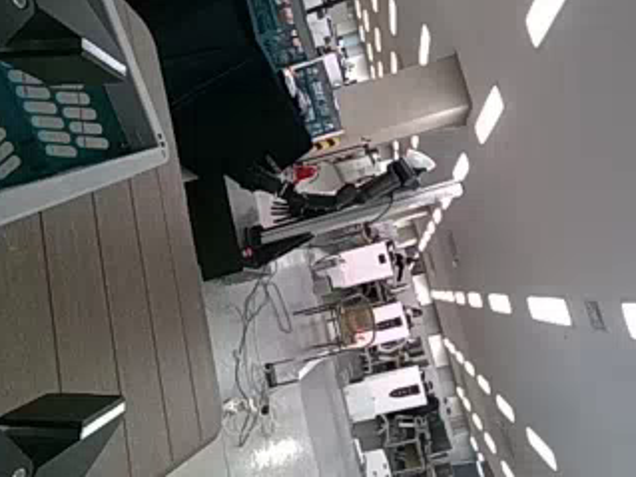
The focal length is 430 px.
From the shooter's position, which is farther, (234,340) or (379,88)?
(379,88)

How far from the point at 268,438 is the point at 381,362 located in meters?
3.528

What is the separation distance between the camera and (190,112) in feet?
7.046

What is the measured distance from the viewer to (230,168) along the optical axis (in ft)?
8.247

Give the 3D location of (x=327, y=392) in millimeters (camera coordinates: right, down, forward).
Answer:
(112, 1685, 4705)

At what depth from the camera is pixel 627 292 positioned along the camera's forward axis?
286.9cm

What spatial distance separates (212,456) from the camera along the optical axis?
7.004ft

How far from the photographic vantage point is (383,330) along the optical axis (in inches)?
209.78

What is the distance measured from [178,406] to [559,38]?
3.428m

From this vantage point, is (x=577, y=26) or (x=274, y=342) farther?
(x=274, y=342)

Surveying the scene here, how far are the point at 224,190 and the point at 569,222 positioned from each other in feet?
9.059

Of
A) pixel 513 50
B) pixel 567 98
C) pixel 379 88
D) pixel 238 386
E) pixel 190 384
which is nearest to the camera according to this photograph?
pixel 190 384

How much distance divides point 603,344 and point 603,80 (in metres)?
2.021

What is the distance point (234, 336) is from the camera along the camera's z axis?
2.800m

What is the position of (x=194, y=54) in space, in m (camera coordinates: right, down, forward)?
(-0.534, -0.798, 1.888)

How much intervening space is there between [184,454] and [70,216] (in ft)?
1.157

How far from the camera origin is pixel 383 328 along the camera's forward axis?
5377mm

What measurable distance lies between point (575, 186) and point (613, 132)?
0.644 metres

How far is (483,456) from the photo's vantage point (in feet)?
20.964

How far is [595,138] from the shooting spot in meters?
2.826

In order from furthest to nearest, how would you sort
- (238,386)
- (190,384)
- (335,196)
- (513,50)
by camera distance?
1. (513,50)
2. (238,386)
3. (335,196)
4. (190,384)

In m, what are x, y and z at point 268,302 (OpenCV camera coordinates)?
(-0.402, 0.521, 3.530)

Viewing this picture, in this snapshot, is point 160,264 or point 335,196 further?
point 335,196
